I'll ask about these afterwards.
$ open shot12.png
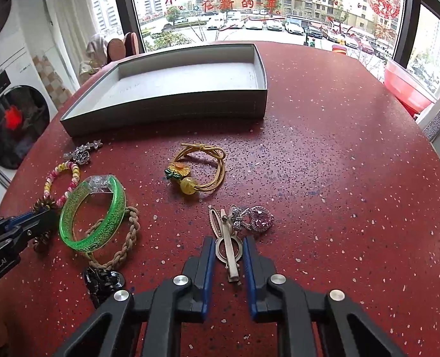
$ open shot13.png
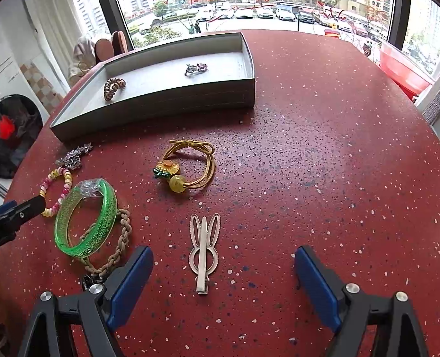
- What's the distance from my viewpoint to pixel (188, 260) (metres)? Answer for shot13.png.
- roughly 0.122 m
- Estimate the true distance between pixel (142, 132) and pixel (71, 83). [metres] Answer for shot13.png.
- roughly 1.074 m
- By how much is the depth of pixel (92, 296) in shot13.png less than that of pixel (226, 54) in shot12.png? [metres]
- 0.258 m
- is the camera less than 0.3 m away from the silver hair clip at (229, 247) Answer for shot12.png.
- yes
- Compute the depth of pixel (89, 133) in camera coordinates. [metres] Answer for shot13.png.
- roughly 0.226 m
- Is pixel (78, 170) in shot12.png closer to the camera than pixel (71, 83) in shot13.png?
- yes
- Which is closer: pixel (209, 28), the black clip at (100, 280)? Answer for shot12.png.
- the black clip at (100, 280)
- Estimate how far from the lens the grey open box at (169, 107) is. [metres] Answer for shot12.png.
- roughly 0.201 m
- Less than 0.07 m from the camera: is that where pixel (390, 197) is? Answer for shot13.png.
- no
